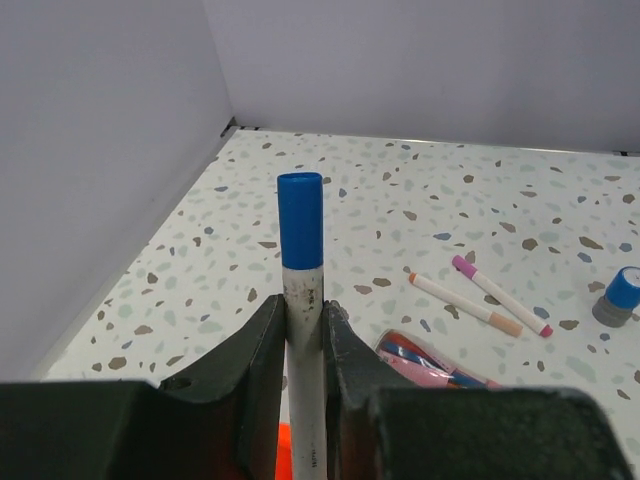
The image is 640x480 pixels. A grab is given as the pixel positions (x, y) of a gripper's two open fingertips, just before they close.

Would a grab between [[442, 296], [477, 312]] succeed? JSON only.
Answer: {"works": false, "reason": "too_narrow"}

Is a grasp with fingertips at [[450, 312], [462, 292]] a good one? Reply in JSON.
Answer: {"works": true}

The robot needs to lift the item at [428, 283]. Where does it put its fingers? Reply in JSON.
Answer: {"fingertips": [[454, 314], [467, 294]]}

